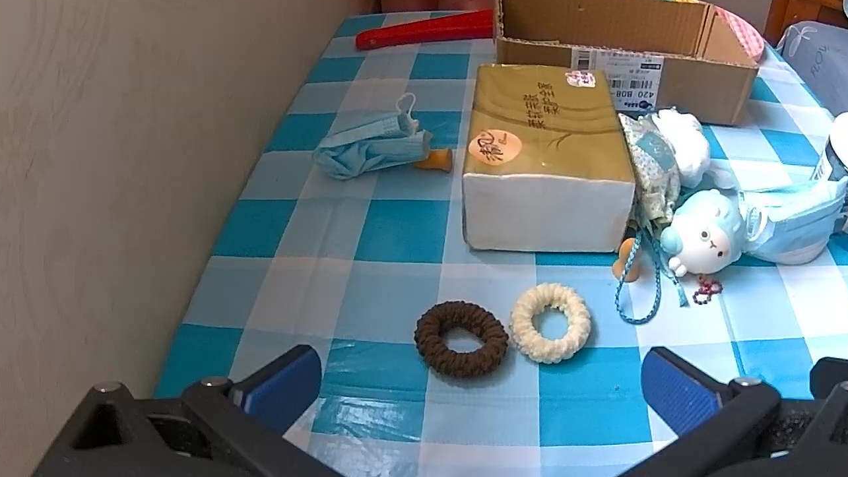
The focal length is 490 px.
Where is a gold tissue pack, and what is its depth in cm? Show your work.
Location: (546, 159)
Edges: (464, 156), (631, 162)
Span in the image = sqrt((631 - 464)^2 + (162 - 156)^2) = 167 px
Physical span ≈ 9.5 cm
Distance = focal length * physical span / span in the image = 490 * 9.5 / 167 = 27.9 cm
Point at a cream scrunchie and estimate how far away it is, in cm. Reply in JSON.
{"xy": [550, 321], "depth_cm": 26.8}
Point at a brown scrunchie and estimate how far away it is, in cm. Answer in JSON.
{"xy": [460, 349], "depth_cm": 25.6}
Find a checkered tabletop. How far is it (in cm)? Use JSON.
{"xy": [382, 225], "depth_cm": 32.2}
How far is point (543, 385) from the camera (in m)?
0.241
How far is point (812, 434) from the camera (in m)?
0.063
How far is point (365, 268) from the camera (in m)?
0.297
